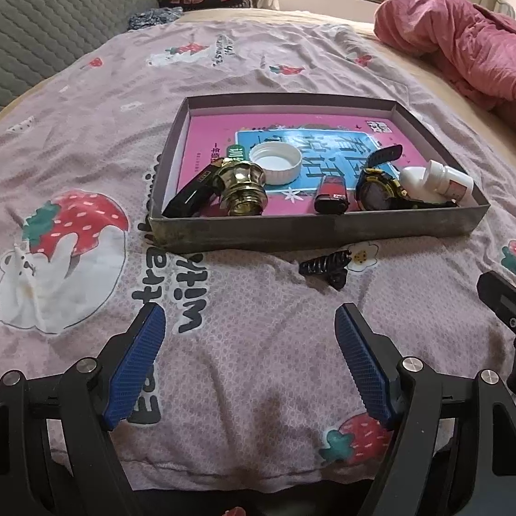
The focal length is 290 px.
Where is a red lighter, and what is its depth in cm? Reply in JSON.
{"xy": [330, 195], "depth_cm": 19.4}
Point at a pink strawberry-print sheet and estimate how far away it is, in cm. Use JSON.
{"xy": [63, 174], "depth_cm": 26.9}
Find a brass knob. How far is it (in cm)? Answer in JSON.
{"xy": [241, 188], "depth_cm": 20.7}
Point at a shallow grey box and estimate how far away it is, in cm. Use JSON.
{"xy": [317, 232], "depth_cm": 20.4}
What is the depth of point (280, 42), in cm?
62.6
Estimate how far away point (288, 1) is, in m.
2.074
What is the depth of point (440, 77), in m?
0.663
